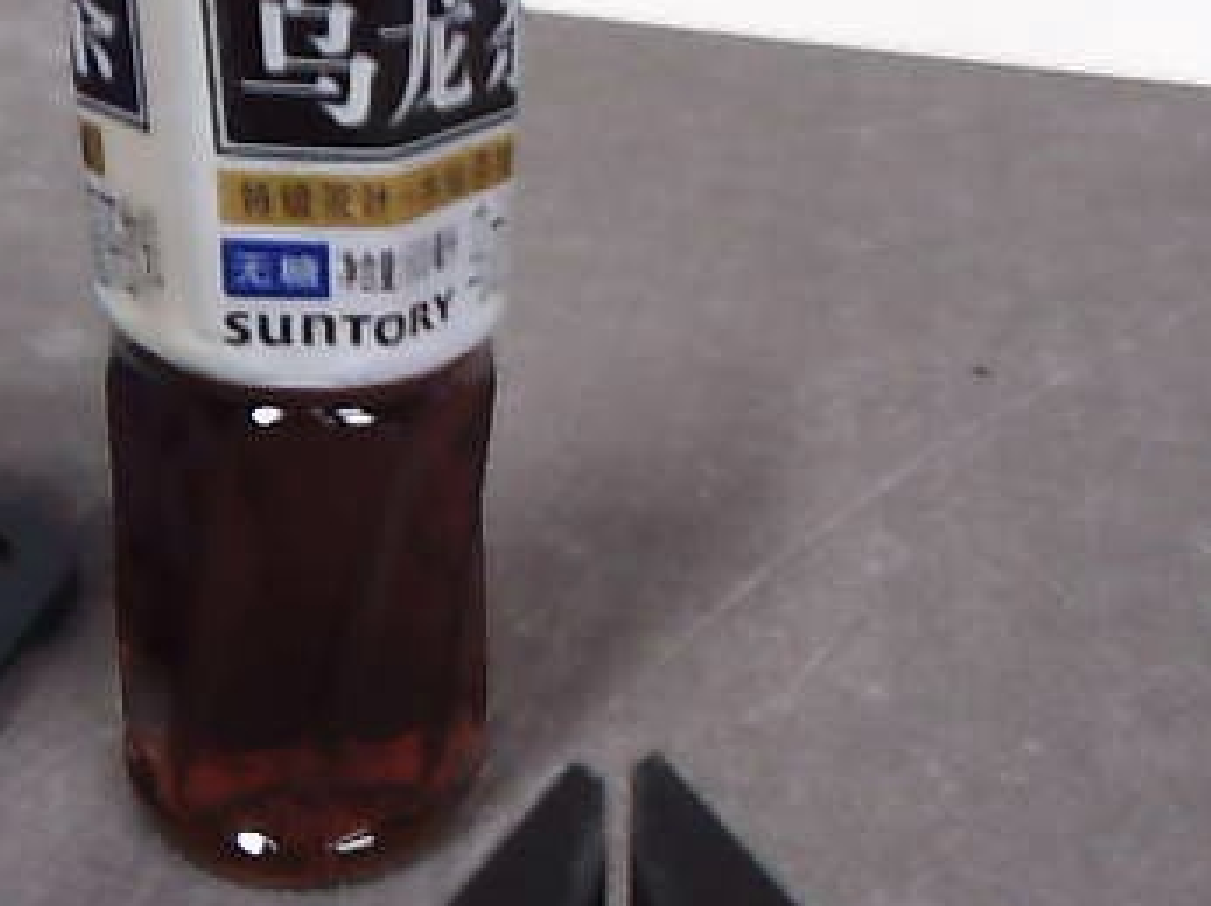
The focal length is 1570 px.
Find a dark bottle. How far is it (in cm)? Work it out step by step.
Position in the image: (306, 264)
Edges: (96, 243), (502, 243)
Apparent size = 502 - 96 = 406 px
Physical size ≈ 5.4 cm
Distance = focal length · physical size / apparent size = 1570 · 5.4 / 406 = 20.9 cm
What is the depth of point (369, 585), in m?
0.236
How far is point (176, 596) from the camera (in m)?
0.234
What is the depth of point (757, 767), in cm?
30.5
